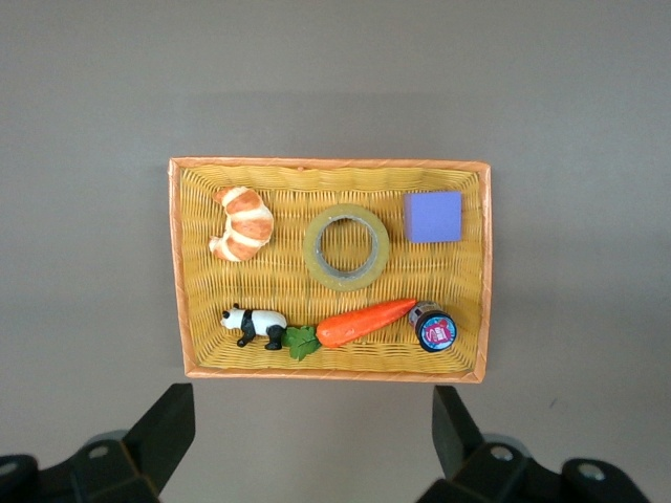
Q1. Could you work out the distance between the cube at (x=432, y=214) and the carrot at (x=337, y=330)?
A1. 19.8 cm

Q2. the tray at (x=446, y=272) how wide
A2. 27.8 cm

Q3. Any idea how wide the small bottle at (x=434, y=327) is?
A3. 4.5 cm

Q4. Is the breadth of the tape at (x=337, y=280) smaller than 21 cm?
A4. yes

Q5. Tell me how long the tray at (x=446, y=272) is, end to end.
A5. 39.6 cm

